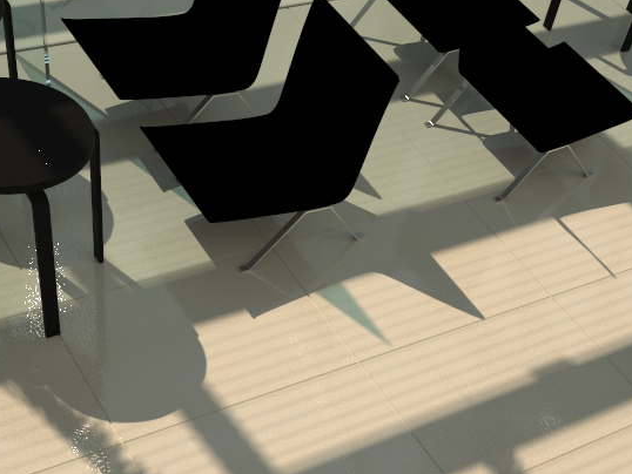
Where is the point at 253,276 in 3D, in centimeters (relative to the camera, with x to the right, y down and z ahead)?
(-29, 18, 491)

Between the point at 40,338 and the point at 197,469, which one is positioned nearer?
the point at 197,469

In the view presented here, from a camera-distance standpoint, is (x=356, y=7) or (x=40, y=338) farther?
(x=356, y=7)

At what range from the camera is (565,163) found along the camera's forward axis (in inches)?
235

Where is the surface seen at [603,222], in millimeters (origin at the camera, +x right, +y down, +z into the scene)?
(1537, -76, 5621)

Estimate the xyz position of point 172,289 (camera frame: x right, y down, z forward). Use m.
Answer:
(-0.66, 0.24, 4.77)

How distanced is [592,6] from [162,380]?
14.6 ft

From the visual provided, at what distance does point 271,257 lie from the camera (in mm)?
5026

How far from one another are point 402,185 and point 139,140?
54.2 inches

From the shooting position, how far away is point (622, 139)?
20.5 feet

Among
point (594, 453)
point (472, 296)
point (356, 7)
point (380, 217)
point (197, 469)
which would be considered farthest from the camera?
point (356, 7)

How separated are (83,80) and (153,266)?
1.47 m

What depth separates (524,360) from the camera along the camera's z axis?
4741mm

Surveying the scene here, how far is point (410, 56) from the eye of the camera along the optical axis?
6549 mm

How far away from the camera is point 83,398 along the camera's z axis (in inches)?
166

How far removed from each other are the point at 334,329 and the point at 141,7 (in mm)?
2459

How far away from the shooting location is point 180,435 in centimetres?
413

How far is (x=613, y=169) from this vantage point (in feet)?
19.7

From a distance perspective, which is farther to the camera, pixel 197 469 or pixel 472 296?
pixel 472 296

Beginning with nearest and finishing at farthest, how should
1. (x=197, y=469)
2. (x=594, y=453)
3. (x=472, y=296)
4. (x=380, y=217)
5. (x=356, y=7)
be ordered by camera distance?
(x=197, y=469), (x=594, y=453), (x=472, y=296), (x=380, y=217), (x=356, y=7)

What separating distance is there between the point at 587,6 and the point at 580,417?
12.1 ft

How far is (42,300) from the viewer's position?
429cm

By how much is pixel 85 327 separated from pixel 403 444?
147cm
